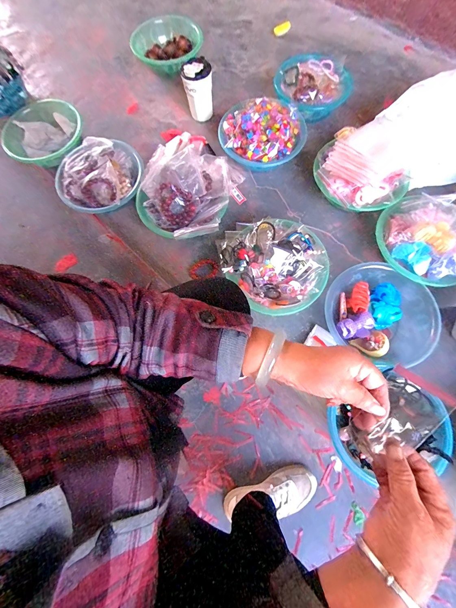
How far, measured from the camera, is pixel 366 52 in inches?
43.44

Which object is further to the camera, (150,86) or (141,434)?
(150,86)

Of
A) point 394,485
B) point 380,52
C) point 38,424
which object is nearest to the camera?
point 38,424

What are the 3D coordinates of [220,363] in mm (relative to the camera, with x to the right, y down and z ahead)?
(-9, 69, 307)

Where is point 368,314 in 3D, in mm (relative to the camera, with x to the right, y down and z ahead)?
(324, 24, 608)

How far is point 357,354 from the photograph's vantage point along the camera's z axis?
0.942 feet

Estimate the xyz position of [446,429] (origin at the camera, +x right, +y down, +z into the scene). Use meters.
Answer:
(0.417, 0.239, 0.502)

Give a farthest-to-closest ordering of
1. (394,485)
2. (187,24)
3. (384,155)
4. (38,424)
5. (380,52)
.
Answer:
1. (380,52)
2. (187,24)
3. (384,155)
4. (394,485)
5. (38,424)

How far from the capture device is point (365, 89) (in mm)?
932

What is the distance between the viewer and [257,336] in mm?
302

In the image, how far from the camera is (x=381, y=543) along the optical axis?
0.809 feet

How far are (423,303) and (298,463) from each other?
527 millimetres

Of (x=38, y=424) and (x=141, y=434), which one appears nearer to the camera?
(x=38, y=424)

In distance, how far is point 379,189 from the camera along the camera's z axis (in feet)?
2.085

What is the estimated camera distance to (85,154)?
751mm

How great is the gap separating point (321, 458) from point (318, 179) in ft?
2.465

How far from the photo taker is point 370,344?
58.6 cm

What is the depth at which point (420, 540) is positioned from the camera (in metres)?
0.229

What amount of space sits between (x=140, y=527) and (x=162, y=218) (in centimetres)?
62.7

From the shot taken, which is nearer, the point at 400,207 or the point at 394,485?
the point at 394,485

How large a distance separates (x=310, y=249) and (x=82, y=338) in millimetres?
499

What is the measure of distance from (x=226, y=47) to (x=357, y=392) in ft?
4.502
